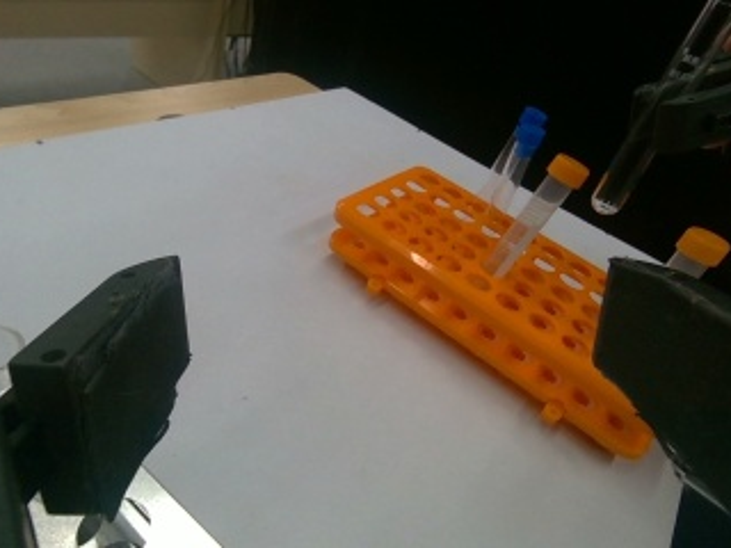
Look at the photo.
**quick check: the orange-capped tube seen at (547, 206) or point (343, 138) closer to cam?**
orange-capped tube seen at (547, 206)

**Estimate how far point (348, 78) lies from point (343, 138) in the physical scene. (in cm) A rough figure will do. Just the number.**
99

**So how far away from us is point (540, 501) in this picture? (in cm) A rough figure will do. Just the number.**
27

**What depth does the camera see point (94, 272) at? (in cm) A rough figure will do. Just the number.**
30

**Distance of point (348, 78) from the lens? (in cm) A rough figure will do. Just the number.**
144

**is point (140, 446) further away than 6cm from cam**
yes

